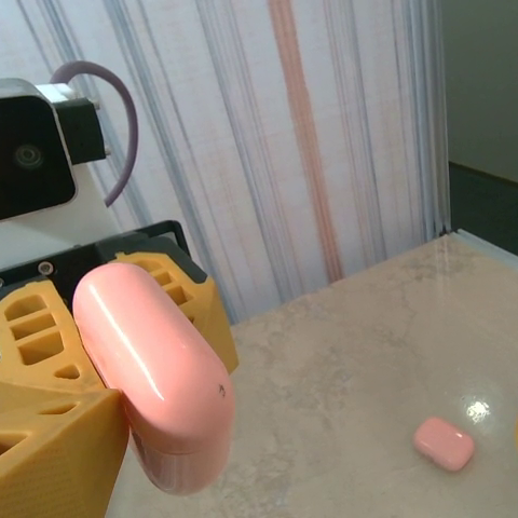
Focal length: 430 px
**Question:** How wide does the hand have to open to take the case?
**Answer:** 0.8 inches

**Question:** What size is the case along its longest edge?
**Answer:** 2.4 inches

